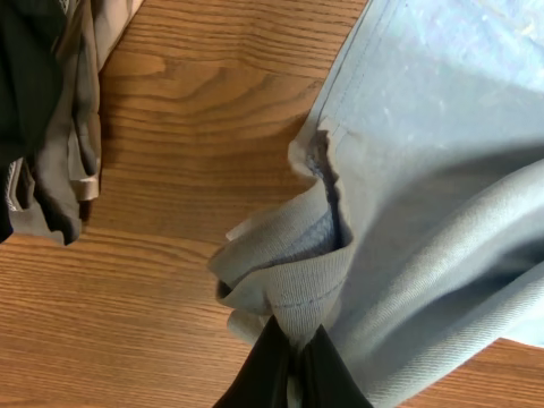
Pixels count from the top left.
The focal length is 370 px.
1. From this vantage point, how far off is the pinched hem at (297, 297)? Answer in meters.
0.089 metres
2. From this vantage point, how far off is the spot at (399, 117)? Answer in meters.
0.241 metres
3. From this vantage point, how far off is the spot at (108, 120)? Answer in meters.
0.254 metres
4. From this vantage point, how far off is the spot at (487, 185)? Answer in meters.
0.249 metres
5. From this vantage point, how far off is the spot at (67, 180)? Answer in meters.
0.216 metres
6. From this vantage point, how far off is the spot at (494, 316)? Answer in meters.
0.264 metres
7. camera to the spot at (163, 135) distance pls
Answer in meters.
0.254 metres
